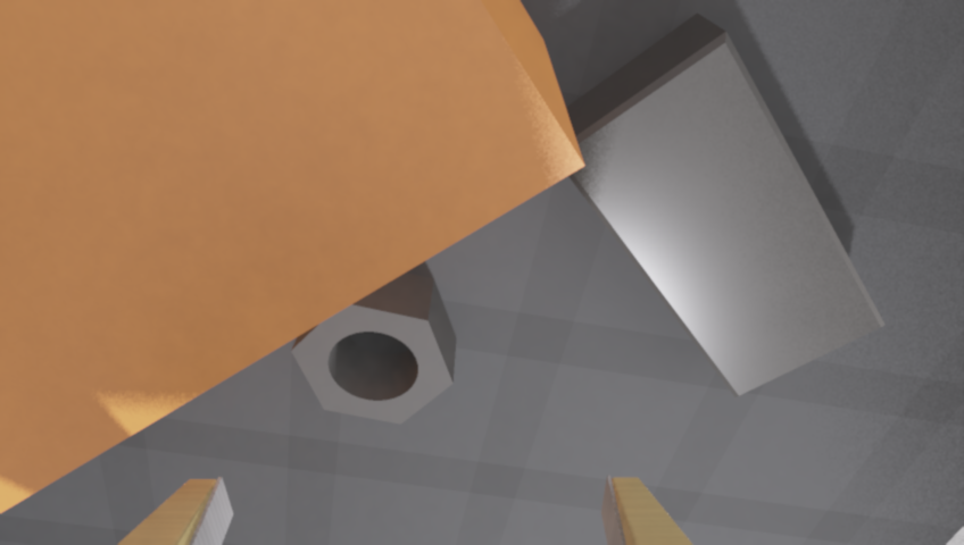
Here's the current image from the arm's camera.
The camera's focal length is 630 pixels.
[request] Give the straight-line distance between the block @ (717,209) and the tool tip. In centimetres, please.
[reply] 7.5 centimetres
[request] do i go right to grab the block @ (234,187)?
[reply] no
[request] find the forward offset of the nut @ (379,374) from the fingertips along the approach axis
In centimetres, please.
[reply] 4.7 centimetres
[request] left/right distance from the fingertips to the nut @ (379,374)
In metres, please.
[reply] left by 0.014 metres
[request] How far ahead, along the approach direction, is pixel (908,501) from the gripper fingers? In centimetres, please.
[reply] 5.2 centimetres
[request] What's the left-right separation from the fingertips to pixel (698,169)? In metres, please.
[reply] right by 0.051 metres
